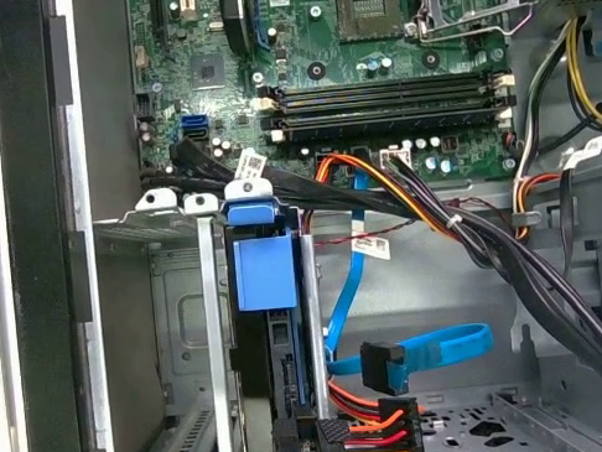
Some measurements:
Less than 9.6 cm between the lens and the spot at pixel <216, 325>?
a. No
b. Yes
a
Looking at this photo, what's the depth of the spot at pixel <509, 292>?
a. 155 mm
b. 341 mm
b
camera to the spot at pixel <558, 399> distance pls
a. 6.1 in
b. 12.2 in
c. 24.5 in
b
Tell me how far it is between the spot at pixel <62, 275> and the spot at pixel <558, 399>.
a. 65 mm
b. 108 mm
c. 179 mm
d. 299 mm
d
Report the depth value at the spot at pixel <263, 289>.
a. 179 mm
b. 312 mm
a
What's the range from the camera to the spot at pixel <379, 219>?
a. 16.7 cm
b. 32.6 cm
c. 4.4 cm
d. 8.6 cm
b
